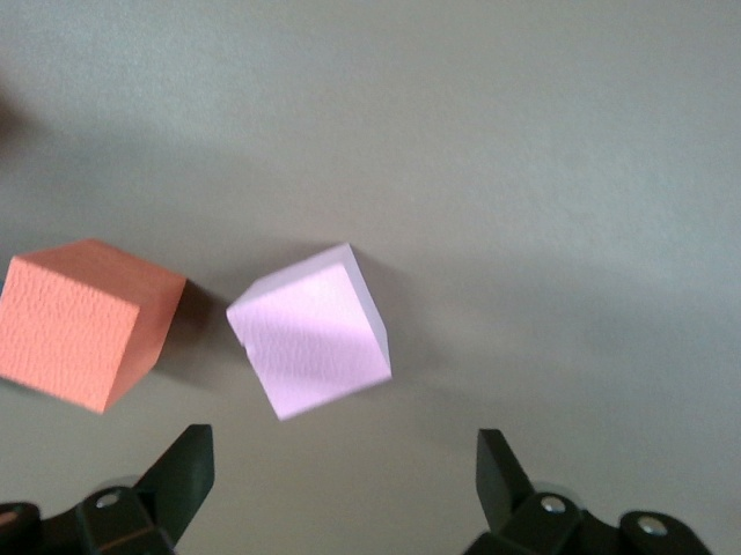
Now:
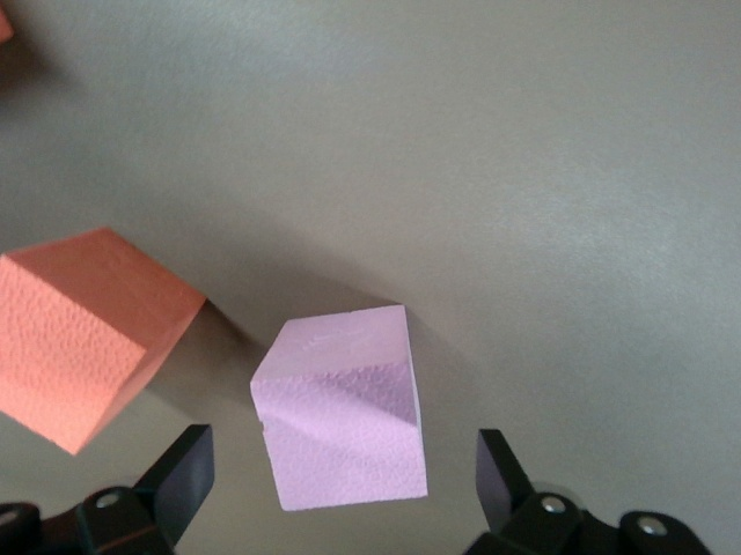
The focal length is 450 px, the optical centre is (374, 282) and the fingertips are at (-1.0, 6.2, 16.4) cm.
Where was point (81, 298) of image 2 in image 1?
[81, 278]
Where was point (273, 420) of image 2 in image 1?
[251, 336]
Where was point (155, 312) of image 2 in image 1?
[144, 287]
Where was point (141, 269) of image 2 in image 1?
[127, 262]
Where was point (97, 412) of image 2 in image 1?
[113, 370]
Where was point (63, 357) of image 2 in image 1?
[76, 330]
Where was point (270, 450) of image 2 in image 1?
[257, 368]
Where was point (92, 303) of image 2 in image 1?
[90, 280]
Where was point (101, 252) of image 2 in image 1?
[91, 253]
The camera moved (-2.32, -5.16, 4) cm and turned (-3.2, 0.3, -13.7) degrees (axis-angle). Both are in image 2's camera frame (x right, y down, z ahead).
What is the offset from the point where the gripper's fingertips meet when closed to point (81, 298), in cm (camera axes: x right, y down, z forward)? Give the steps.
In image 1: (81, 278)
Lens distortion: small
Without the rotation = (81, 278) rotated by (3.2, -0.3, 13.7) degrees = (88, 183)
Disparity in y = 183 - 298 = -115 px
Pixels from centre = 183 - 282 = -99 px
Depth = (focal length * move down - pixels from centre * move ahead) / disparity = (450 * (-5.16) - (-99) * 4) / (-115) = (-2322 - (-396)) / (-115) = -1926 / (-115) = 16.7 cm
Right of the camera = (x - centre x) * depth / focal length = (81 - 374) * 16.7 / 450 = -10.9 cm
Down from the camera = (y - centre y) * depth / focal length = (298 - 282) * 16.7 / 450 = 0.6 cm
From the fingertips = (right, down, depth) - fingertips = (-10.9, 0.6, 16.7) - (-1.0, 6.2, 16.4) = (-9.9, -5.6, 0.3) cm
Would the fingertips close on that exact spot? no
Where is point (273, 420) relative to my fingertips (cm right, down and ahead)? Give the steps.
In image 1: (251, 336)
Lens distortion: small
Without the rotation = (251, 336) rotated by (3.2, -0.3, 13.7) degrees = (243, 280)
Disparity in y = 280 - 420 = -140 px
Pixels from centre = 280 - 282 = -2 px
Depth = (focal length * move down - pixels from centre * move ahead) / disparity = (450 * (-5.16) - (-2) * 4) / (-140) = (-2322 - (-8)) / (-140) = -2314 / (-140) = 16.5 cm
Right of the camera = (x - centre x) * depth / focal length = (273 - 374) * 16.5 / 450 = -3.7 cm
Down from the camera = (y - centre y) * depth / focal length = (420 - 282) * 16.5 / 450 = 5.1 cm
From the fingertips = (right, down, depth) - fingertips = (-3.7, 5.1, 16.5) - (-1.0, 6.2, 16.4) = (-2.7, -1.1, 0.1) cm
Would the fingertips close on that exact spot? maybe
